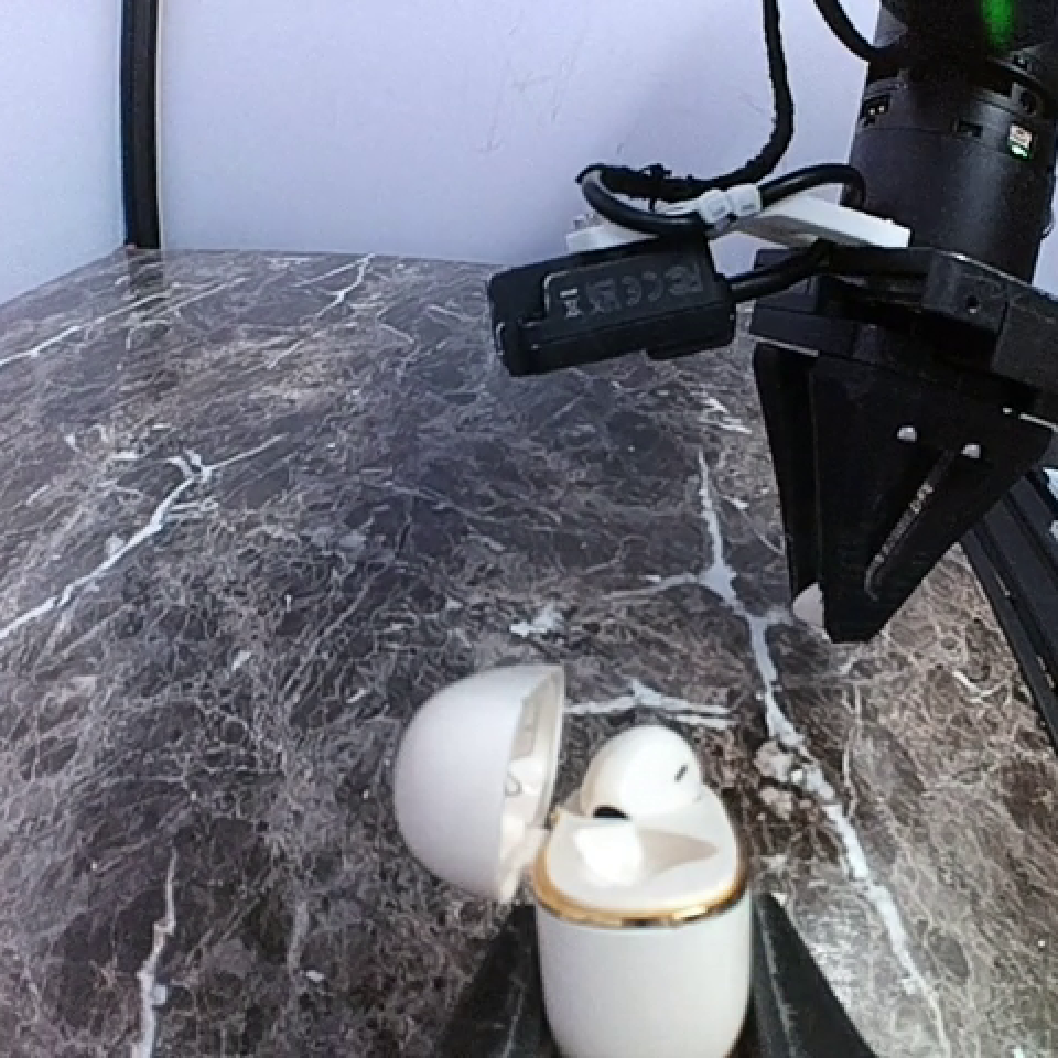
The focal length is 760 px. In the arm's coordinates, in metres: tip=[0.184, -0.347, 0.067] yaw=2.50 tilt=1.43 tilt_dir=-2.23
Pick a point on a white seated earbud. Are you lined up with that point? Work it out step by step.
White seated earbud: at (644, 772)
Spot straight below the gripper: (648, 932)
Error right in the picture ≈ -0.004 m
Error up in the picture ≈ 0.005 m
Picture right, in the arm's axes = (cos(yaw), sin(yaw)) = (cos(2.50), sin(2.50)) = (-0.801, 0.598)
Picture up, in the arm's axes = (-sin(yaw), cos(yaw)) = (-0.598, -0.801)
Move = error right * picture right + error up * picture up = -0.004 * (-0.801, 0.598) + 0.005 * (-0.598, -0.801) = (0.000, -0.006) m
Target = tip + move = (0.184, -0.347) + (0.000, -0.006) = (0.184, -0.353) m
Distance to move = sqrt(0.000^2 + (-0.006)^2) = 0.006 m
Lined up (within 0.02 m)? 0.006 < 0.02, so yes
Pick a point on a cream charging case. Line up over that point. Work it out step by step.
Cream charging case: at (640, 898)
Spot straight below the gripper: (648, 932)
Error right in the picture ≈ -0.005 m
Error up in the picture ≈ -0.014 m (as if seen from straight overhead; perspective puts the point's pixel above the landing spot)
Picture right, in the arm's axes = (cos(yaw), sin(yaw)) = (cos(2.50), sin(2.50)) = (-0.801, 0.598)
Picture up, in the arm's axes = (-sin(yaw), cos(yaw)) = (-0.598, -0.801)
Move = error right * picture right + error up * picture up = -0.005 * (-0.801, 0.598) + (-0.014) * (-0.598, -0.801) = (0.012, 0.008) m
Target = tip + move = (0.184, -0.347) + (0.012, 0.008) = (0.196, -0.339) m
Distance to move = sqrt(0.012^2 + 0.008^2) = 0.014 m
Already lined up (within 0.02 m)? 0.014 < 0.02, so yes
